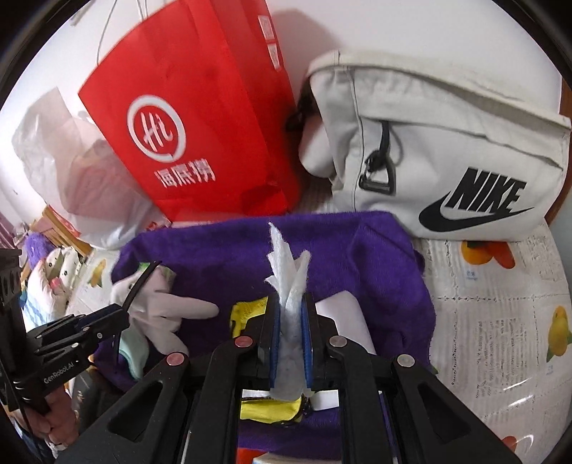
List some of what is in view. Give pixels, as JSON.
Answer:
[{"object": "fruit-printed cover", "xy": [501, 314]}]

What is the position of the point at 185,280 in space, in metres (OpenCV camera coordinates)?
(-0.129, 0.046, 0.243)

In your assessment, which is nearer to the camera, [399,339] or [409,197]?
[399,339]

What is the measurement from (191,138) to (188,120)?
0.83 inches

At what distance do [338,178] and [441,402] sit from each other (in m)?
0.21

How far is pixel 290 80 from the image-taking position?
0.22 m

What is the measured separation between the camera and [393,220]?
17.7 centimetres

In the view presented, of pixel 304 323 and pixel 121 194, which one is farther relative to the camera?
pixel 121 194

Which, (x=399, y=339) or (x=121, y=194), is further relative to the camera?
(x=121, y=194)

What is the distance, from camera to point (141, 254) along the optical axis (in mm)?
263

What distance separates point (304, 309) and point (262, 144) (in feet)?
0.48

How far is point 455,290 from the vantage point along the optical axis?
168mm

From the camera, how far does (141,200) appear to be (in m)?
0.30

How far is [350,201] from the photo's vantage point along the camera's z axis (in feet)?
0.67

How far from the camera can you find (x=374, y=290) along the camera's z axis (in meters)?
0.16

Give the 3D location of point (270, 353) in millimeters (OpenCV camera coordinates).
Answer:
(-7, 41, 75)

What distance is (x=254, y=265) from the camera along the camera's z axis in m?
0.23

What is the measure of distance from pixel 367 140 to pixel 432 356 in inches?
7.69
